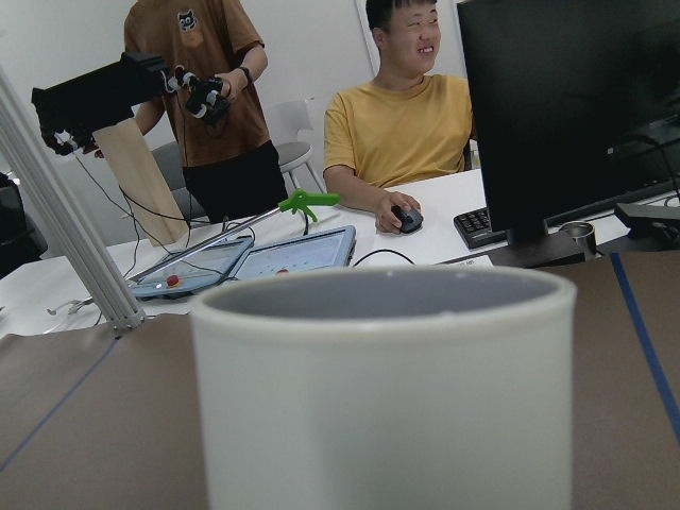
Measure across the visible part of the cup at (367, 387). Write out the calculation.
Real span ≈ 10.4 cm
Opposite edges: (199, 387), (571, 387)
Span in pixels = 571 − 199 = 372 px
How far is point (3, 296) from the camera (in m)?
1.67
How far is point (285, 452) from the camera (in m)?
0.11
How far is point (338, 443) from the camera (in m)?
0.11
